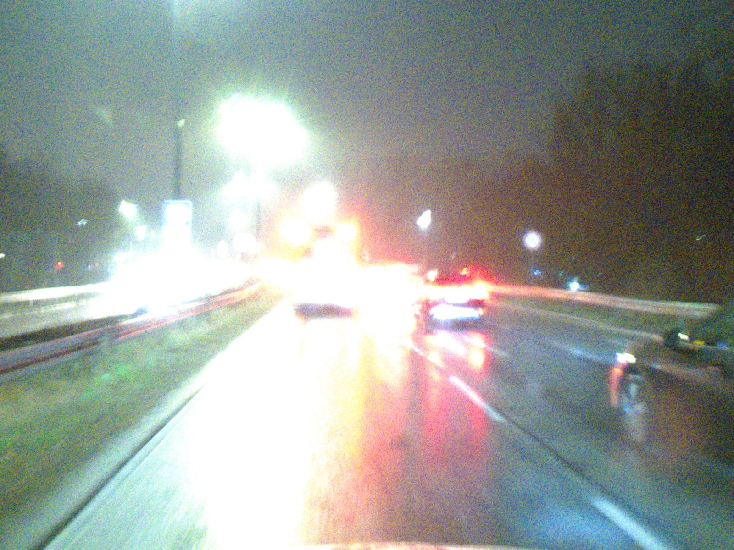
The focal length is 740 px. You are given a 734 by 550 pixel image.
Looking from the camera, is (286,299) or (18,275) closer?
(286,299)

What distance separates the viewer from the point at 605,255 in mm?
37727

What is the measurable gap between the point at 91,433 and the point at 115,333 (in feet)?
11.8

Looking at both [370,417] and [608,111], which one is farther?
[608,111]

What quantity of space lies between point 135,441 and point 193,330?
9.44 m

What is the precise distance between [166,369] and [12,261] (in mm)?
32389

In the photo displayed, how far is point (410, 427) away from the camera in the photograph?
759 centimetres

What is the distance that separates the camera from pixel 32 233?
39.7 metres

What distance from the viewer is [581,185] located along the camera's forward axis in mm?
47095

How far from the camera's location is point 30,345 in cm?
874

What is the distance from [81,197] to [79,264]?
6.40 metres

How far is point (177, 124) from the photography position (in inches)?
677

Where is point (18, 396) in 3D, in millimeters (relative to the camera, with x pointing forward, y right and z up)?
(7308, -3469, -1155)

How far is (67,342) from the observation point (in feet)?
27.7

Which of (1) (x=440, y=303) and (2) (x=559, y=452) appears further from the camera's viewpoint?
(1) (x=440, y=303)

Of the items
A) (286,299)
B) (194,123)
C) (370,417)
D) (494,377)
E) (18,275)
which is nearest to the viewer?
(370,417)

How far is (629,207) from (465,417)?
27567 millimetres

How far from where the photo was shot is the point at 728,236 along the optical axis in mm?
24495

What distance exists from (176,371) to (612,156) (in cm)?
2857

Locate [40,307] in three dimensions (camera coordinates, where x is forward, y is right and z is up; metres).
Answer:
(35.46, -15.78, -1.50)

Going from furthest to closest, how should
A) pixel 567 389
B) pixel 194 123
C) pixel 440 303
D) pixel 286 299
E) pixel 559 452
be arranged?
1. pixel 286 299
2. pixel 440 303
3. pixel 194 123
4. pixel 567 389
5. pixel 559 452

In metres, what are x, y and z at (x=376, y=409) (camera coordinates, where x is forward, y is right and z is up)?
(8.55, 0.11, -1.48)

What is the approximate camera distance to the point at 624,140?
110ft
